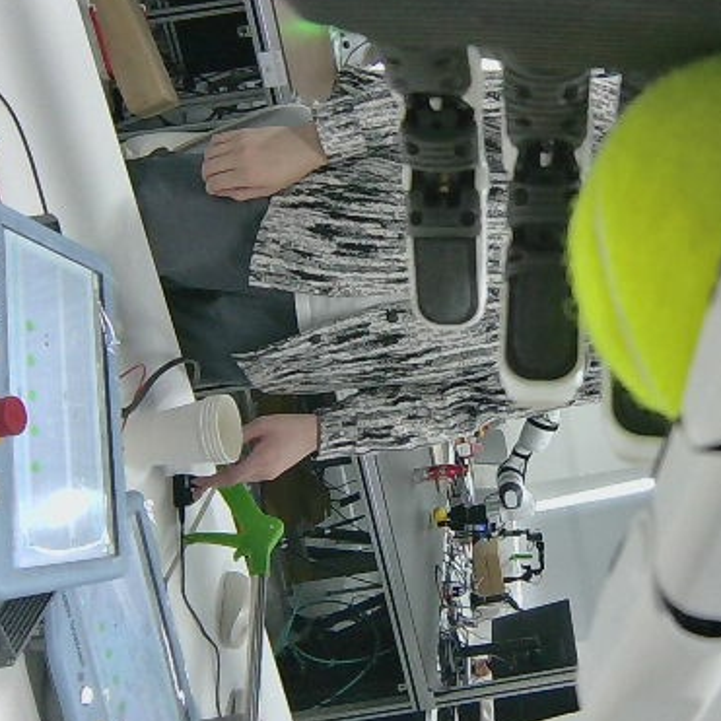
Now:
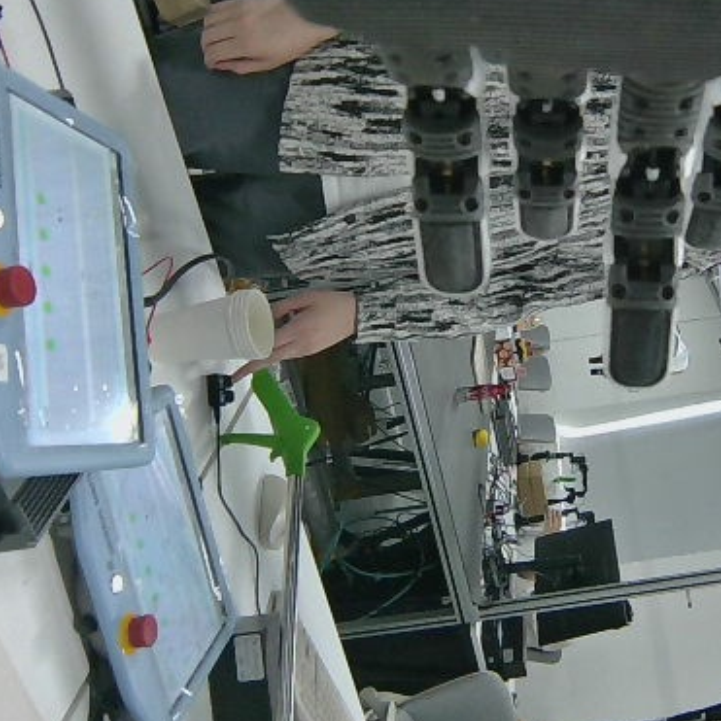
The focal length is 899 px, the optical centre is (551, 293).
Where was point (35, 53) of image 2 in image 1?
[20, 175]
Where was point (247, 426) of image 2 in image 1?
[211, 525]
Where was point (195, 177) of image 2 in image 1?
[165, 280]
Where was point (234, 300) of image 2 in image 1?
[204, 407]
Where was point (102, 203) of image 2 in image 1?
[84, 323]
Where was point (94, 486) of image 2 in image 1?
[66, 599]
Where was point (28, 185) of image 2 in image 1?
[19, 317]
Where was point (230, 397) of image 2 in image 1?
[194, 497]
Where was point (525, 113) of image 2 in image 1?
moved
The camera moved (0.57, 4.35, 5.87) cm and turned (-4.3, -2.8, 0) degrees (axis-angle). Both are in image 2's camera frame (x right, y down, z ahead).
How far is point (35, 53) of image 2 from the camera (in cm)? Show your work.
Same point in image 1: (20, 175)
Lens distortion: small
Without the rotation = (20, 175) rotated by (4.3, 2.8, 0) degrees = (71, 110)
Disparity in y = 110 - 53 = 57 px
Pixels from centre = 110 - 293 = -183 px
Depth = (focal length * move down - pixels from centre * move ahead) / disparity = (899 * 4.35 - (-183) * 5.87) / 57 = (3910.65 - (-1074.21)) / 57 = 4984.86 / 57 = 87.5 cm
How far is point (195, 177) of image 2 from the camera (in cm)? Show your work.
Same point in image 1: (165, 280)
Lens distortion: small
Without the rotation = (165, 280) rotated by (4.3, 2.8, 0) degrees = (215, 213)
Disparity in y = 213 - 177 = 36 px
Pixels from centre = 213 - 293 = -80 px
Depth = (focal length * move down - pixels from centre * move ahead) / disparity = (899 * 4.35 - (-80) * 5.87) / 36 = (3910.65 - (-469.6)) / 36 = 4380.25 / 36 = 121.7 cm
